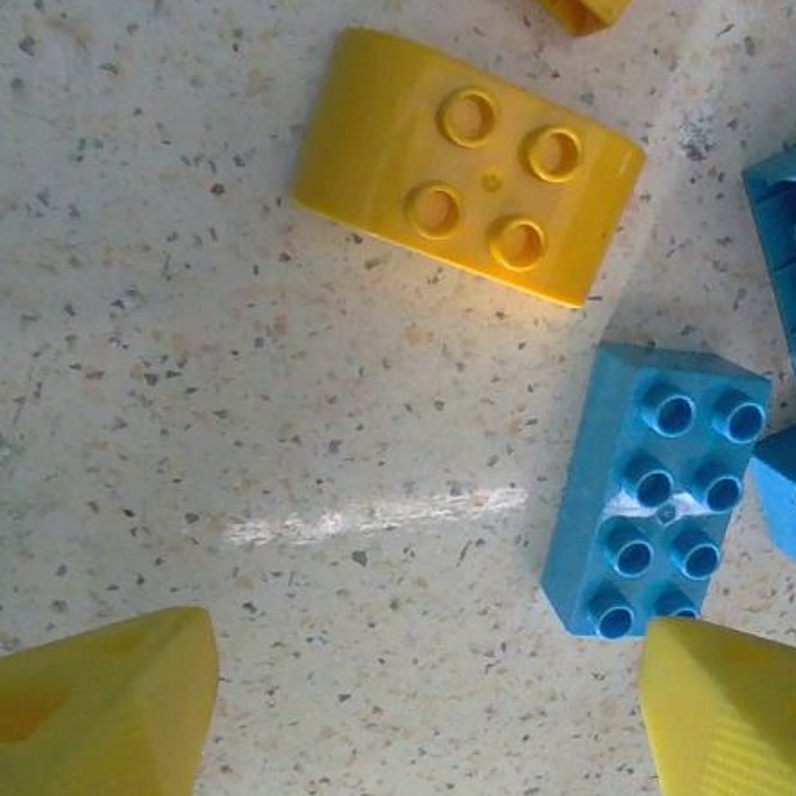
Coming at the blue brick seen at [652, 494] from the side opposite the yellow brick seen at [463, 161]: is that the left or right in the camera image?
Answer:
right
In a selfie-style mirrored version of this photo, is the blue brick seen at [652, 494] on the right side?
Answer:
no
